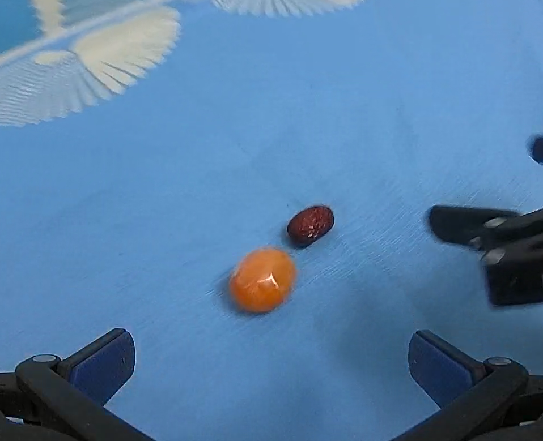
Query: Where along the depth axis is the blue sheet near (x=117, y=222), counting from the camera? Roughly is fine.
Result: about 11in
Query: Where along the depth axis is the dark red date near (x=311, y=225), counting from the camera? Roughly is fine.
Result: about 10in
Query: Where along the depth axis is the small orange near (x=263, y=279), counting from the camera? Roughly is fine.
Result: about 9in
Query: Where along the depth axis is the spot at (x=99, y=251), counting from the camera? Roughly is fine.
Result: about 11in
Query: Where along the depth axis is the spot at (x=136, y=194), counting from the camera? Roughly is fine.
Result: about 12in
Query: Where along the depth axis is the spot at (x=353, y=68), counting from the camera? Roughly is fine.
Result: about 15in
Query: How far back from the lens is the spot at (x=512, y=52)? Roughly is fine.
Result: about 17in
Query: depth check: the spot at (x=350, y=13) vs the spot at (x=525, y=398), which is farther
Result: the spot at (x=350, y=13)
